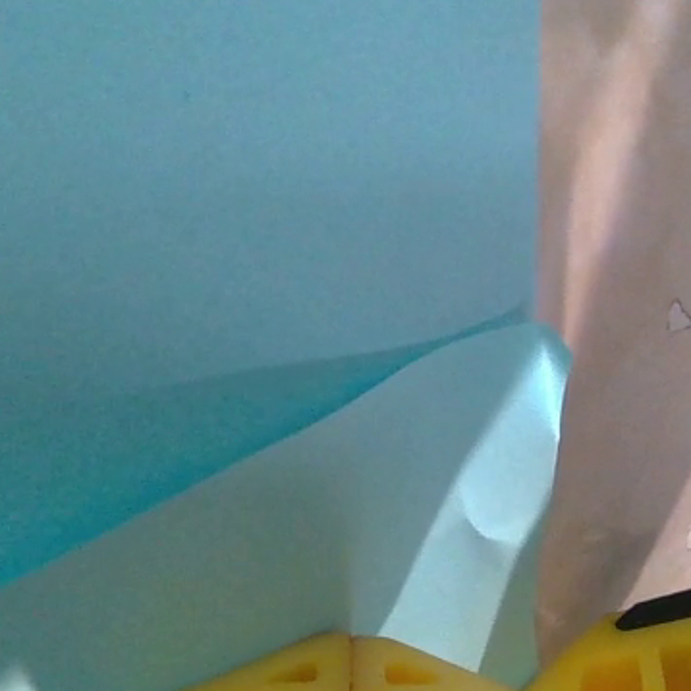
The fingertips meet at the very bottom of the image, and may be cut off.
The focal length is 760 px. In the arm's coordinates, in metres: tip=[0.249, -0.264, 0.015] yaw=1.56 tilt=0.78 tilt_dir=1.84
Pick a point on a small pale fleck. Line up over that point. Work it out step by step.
Small pale fleck: at (676, 319)
Going straight down, the gripper lands at: (338, 667)
Gap right in the picture ≈ 0.080 m
Gap up in the picture ≈ 0.036 m
Picture right, in the arm's axes = (cos(yaw), sin(yaw)) = (cos(1.56), sin(1.56)) = (0.011, 1.000)
Picture up, in the arm's axes = (-sin(yaw), cos(yaw)) = (-1.000, 0.011)
Move = gap right × picture right + gap up × picture up = 0.080 × (0.011, 1.000) + 0.036 × (-1.000, 0.011) = (-0.035, 0.080) m
Goal = tip + move = (0.249, -0.264) + (-0.035, 0.080) = (0.214, -0.184) m
Distance to move = √((-0.035)² + 0.080²) = 0.087 m
Lined up to begin with (within 0.02 m)? 0.087 ≥ 0.02, so no
